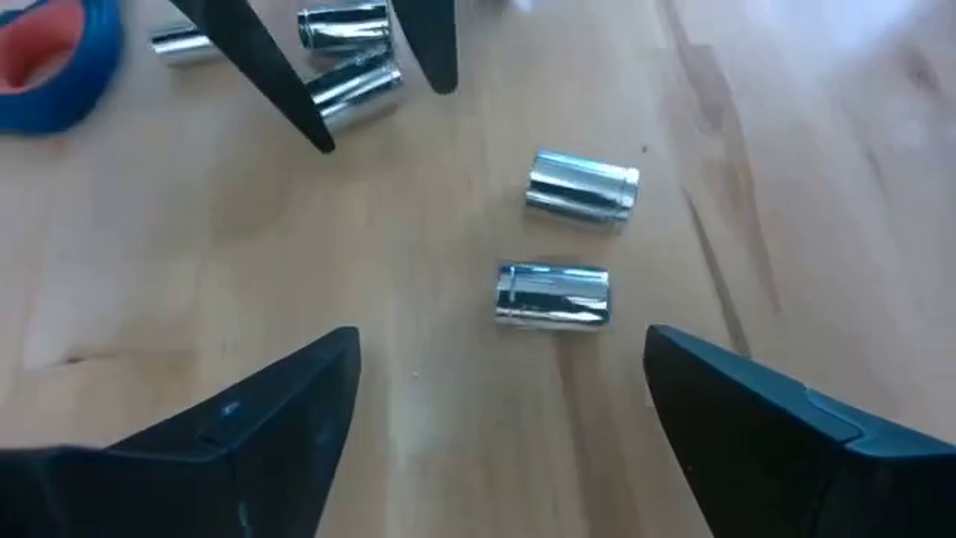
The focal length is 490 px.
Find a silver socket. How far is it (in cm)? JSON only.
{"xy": [553, 298], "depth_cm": 11.4}
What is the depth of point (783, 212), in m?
0.14
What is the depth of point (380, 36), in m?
0.14
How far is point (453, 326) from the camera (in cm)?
12.4
